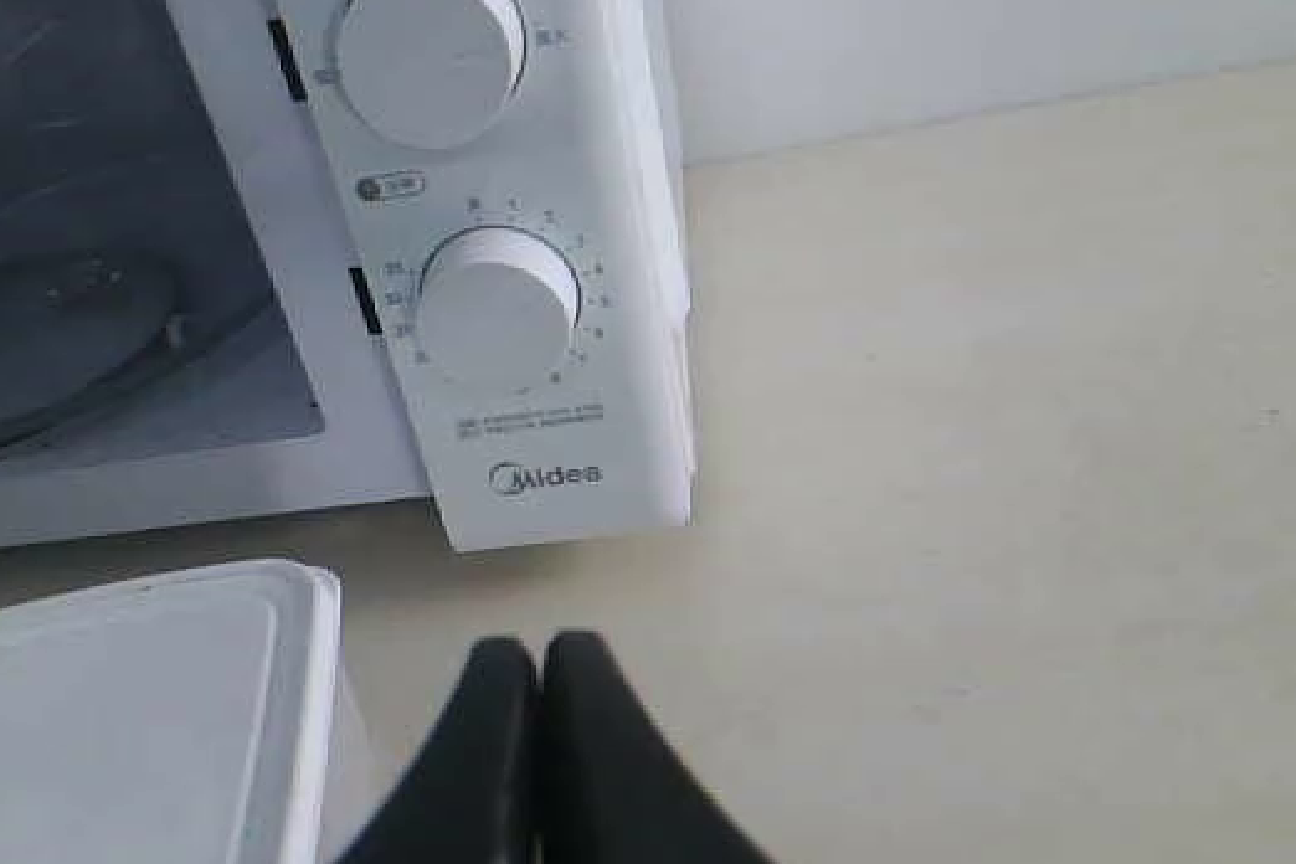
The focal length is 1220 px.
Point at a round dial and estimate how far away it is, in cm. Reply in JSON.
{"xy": [430, 43], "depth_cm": 29.5}
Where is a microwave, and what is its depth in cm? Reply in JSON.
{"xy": [199, 184], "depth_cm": 54.3}
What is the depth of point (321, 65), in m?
0.31
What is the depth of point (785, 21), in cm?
62.3
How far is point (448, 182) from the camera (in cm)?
32.5
